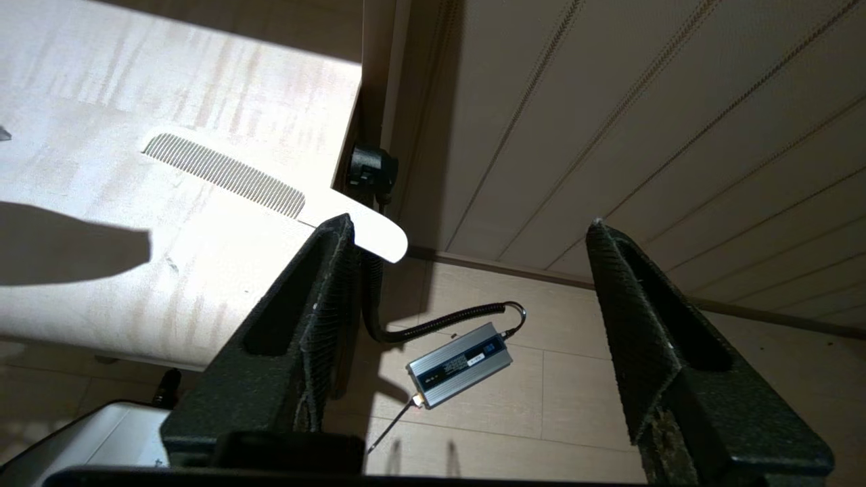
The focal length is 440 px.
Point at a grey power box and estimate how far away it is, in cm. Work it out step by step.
Position in the image: (473, 357)
Endpoints: (417, 387), (503, 342)
Apparent span = √((503 - 417)² + (387 - 342)²) = 97 px
Physical span ≈ 24.4 cm
Distance = focal length · physical span / apparent span = 440 · 24.4 / 97 = 110.7 cm
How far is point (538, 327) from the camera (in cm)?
119.1
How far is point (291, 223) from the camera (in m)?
0.257
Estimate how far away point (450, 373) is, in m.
1.071
